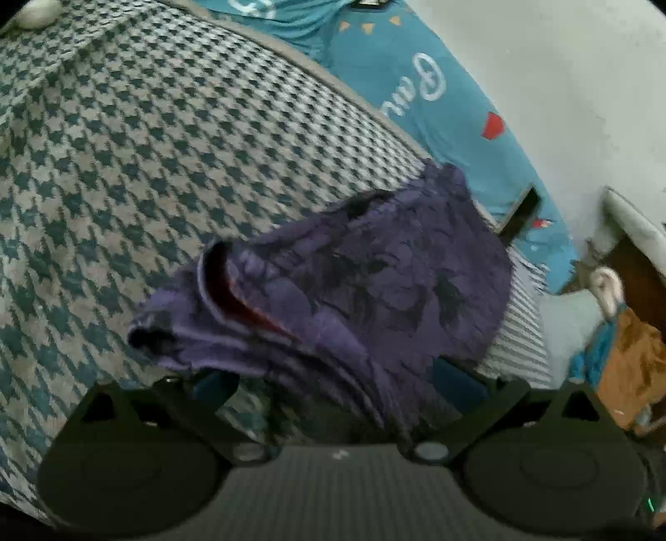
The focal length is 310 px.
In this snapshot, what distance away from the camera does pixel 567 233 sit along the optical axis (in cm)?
78.1

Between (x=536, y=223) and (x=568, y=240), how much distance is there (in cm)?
20.9

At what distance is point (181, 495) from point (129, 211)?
7.06 inches

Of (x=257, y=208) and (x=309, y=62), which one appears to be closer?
(x=257, y=208)

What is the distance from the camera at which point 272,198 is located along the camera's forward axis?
25.2cm

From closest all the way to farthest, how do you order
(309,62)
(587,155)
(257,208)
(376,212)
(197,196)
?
(197,196), (257,208), (376,212), (309,62), (587,155)

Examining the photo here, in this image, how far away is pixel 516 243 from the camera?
763 millimetres

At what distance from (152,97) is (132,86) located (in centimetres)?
2.5

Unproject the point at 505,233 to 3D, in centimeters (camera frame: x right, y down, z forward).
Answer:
(39.8, -12.8, 66.3)

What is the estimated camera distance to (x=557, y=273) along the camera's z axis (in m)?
0.81

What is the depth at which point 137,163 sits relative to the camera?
0.17 m

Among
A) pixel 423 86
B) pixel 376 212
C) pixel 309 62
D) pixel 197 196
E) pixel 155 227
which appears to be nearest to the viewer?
pixel 155 227

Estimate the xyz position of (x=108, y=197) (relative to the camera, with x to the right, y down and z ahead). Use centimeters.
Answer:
(-14.9, -5.7, 15.2)

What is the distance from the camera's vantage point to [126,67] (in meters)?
0.18

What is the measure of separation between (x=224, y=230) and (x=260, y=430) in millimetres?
138

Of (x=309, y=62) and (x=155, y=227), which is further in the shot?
(x=309, y=62)

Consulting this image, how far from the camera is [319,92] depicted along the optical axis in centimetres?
36.0

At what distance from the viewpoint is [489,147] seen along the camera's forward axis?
1.758 ft

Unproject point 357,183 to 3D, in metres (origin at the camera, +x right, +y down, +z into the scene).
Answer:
(0.019, -0.118, 0.340)

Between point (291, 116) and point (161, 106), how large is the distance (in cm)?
14.6

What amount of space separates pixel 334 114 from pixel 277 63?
0.11 meters

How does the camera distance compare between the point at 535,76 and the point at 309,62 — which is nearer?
the point at 309,62

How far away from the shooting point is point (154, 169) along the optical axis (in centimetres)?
18.2
